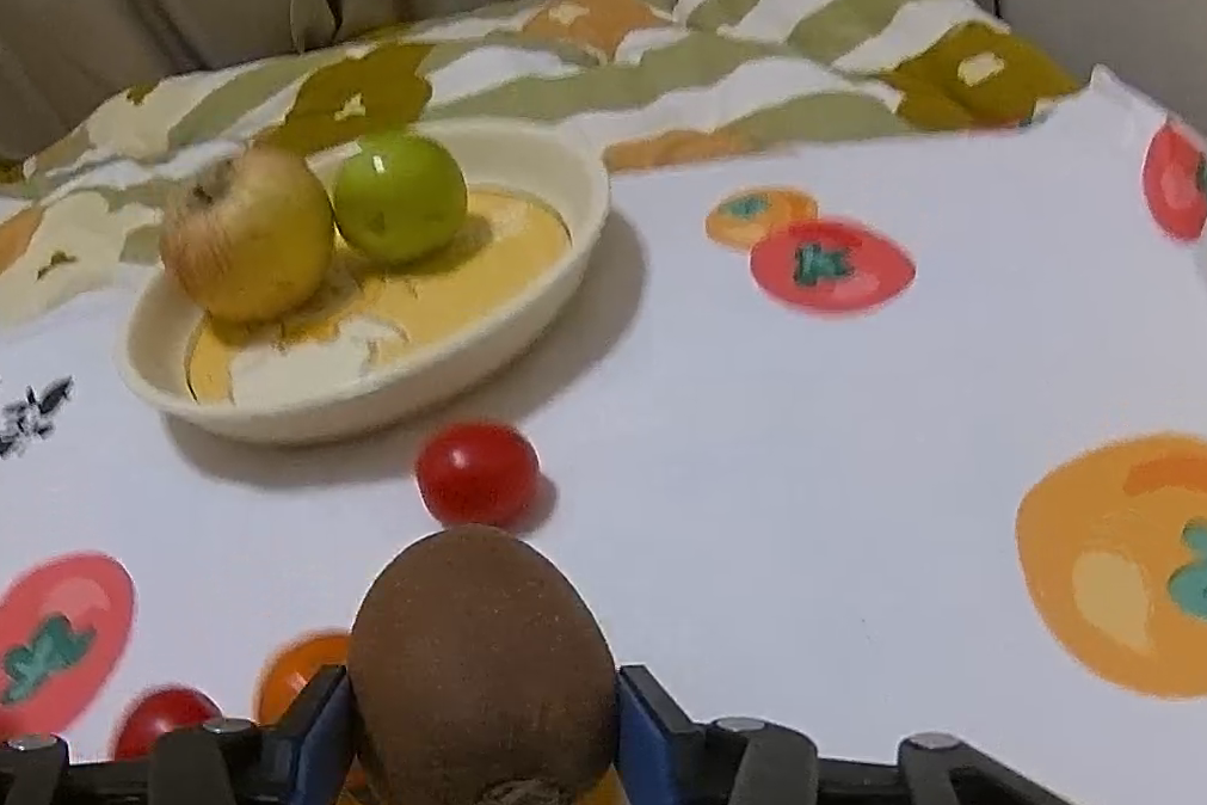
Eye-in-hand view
Q1. Is the green apple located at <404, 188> thinner than 0.93 in in width?
A1. No.

Q2. Moving the cream ceramic bowl located at <550, 166> so it sits at the brown kiwi: farther from the camera, or closer to the camera?
A2. closer

Q3. The brown kiwi stays put while the green apple is moved to it. Is that move closer to the camera or farther from the camera?
A3. closer

Q4. Picture the camera frozen in place: which way must the green apple move to reach the horizontal centre of the image?
A4. right

